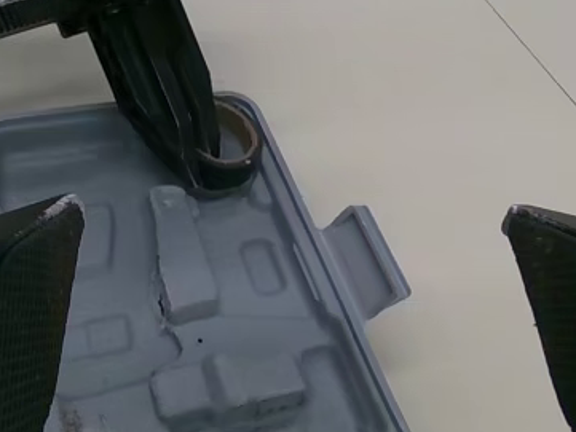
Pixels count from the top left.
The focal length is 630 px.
> Measure how far the surface at (x=134, y=343) and the surface at (x=67, y=252) are from each other. Tell me briefly.
My estimate is 12.6 cm.
> How far into the scene is the surface at (x=67, y=252), counting from the camera? Tell me briefly.
It's about 9.3 cm away.
> Depth of the surface at (x=80, y=145) from the viewer? Tell me briefly.
Close to 25.4 cm.
> dist the surface at (x=80, y=145) to the surface at (x=145, y=91)? Tell me briefly.
I get 4.8 cm.
